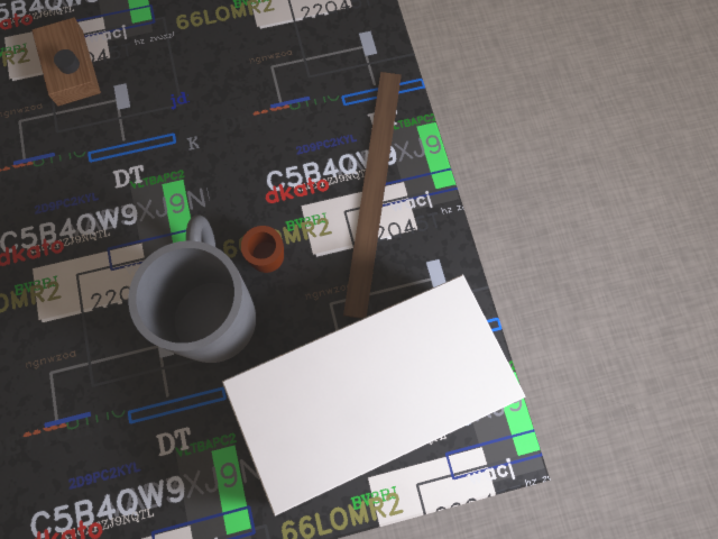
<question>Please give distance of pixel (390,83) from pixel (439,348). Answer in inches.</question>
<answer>9.4</answer>
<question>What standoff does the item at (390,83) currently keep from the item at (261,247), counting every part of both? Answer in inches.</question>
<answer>2.0</answer>
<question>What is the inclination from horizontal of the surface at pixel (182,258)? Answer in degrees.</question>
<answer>89</answer>
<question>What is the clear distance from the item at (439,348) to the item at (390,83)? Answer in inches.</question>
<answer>0.4</answer>
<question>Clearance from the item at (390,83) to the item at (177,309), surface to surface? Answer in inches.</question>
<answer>2.6</answer>
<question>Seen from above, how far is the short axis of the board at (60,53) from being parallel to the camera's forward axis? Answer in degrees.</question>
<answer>70</answer>
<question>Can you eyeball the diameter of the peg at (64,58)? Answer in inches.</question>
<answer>0.7</answer>
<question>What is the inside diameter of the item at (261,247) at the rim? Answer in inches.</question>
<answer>0.8</answer>
